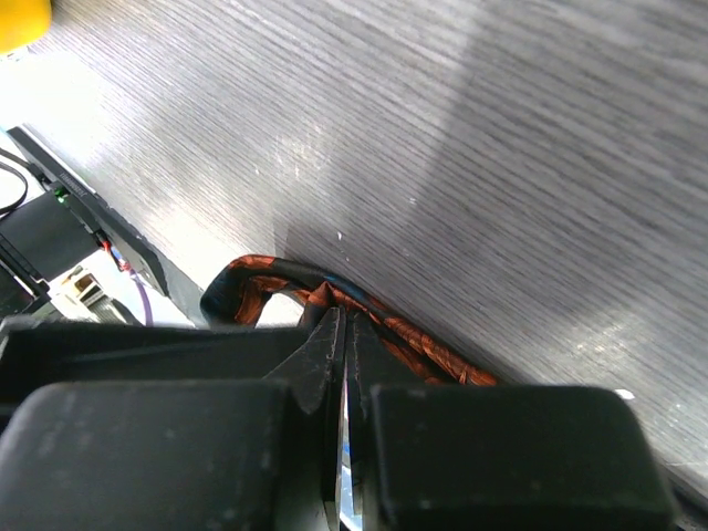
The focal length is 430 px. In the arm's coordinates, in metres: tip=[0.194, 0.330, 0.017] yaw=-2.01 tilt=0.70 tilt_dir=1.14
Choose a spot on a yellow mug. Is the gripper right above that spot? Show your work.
Yellow mug: at (25, 19)
Spot straight below the gripper: (357, 307)
Offset right in the image ~ -0.136 m
Offset up in the image ~ 0.065 m
Image right, in the arm's axes = (cos(yaw), sin(yaw)) = (cos(-2.01), sin(-2.01)) = (-0.425, -0.905)
Image up, in the arm's axes = (-sin(yaw), cos(yaw)) = (0.905, -0.425)
Move = offset right * image right + offset up * image up = -0.136 * (-0.425, -0.905) + 0.065 * (0.905, -0.425) = (0.117, 0.095) m
Goal = tip + move = (0.194, 0.330) + (0.117, 0.095) = (0.311, 0.425) m
Distance to move = sqrt(0.117**2 + 0.095**2) = 0.151 m
Lined up (within 0.02 m)? 0.151 >= 0.02, so no
